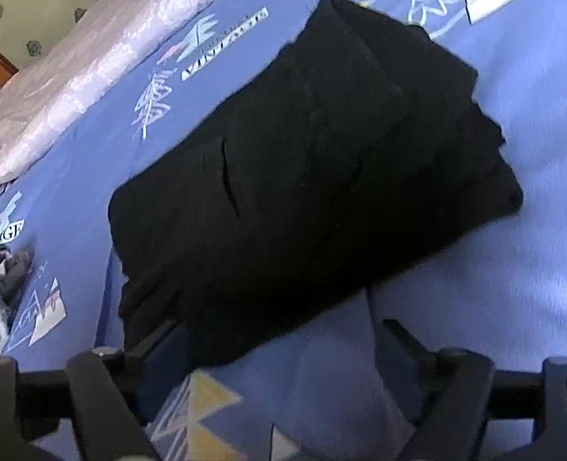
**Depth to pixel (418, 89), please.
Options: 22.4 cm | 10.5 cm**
22.4 cm

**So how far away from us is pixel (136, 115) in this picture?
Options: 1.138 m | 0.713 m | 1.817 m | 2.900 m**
0.713 m

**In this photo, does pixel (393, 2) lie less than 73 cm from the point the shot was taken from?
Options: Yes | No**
Yes

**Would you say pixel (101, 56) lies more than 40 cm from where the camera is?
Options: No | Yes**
Yes

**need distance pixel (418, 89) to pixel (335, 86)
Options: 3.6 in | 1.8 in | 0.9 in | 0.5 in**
1.8 in

